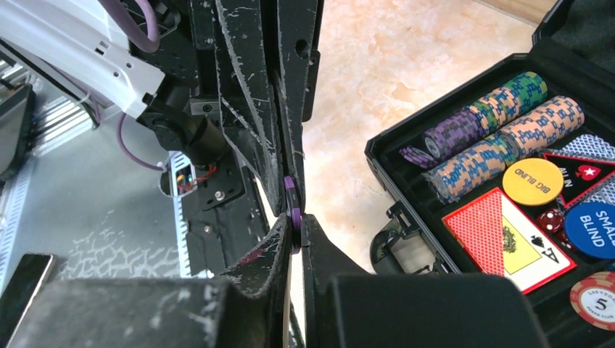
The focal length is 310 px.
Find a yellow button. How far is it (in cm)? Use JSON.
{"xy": [532, 183], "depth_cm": 29.4}
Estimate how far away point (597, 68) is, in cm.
30.0
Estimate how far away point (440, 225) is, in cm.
30.3
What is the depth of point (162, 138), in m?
0.415
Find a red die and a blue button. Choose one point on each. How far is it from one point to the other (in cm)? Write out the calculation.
Red die: pixel (552, 217), depth ≈ 28.1 cm
Blue button: pixel (590, 217), depth ≈ 26.7 cm
Offset across the image ≈ 2.2 cm
Depth offset = 28.1 - 26.7 = 1.4 cm
Total distance = √(offset across the image² + depth offset²) = √(2.2² + 1.4²) = 2.6 cm
